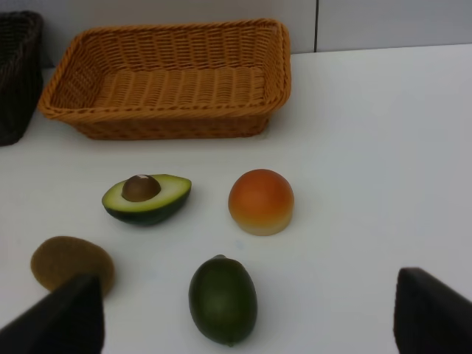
If you subtract the horizontal image position of the avocado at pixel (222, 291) from that of the brown kiwi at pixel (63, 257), measured from the left edge, is the result positive?
No.

Should a claim that the orange basket at pixel (199, 80) takes up more space than the avocado be corrected?
No.

To set a block down between the avocado and the brown kiwi in the image, which side of the avocado should it go on, left or right?
Left.

In the sentence 'the orange basket at pixel (199, 80) is ___ than the avocado', which word makes the sentence false, smaller or bigger?
Smaller.

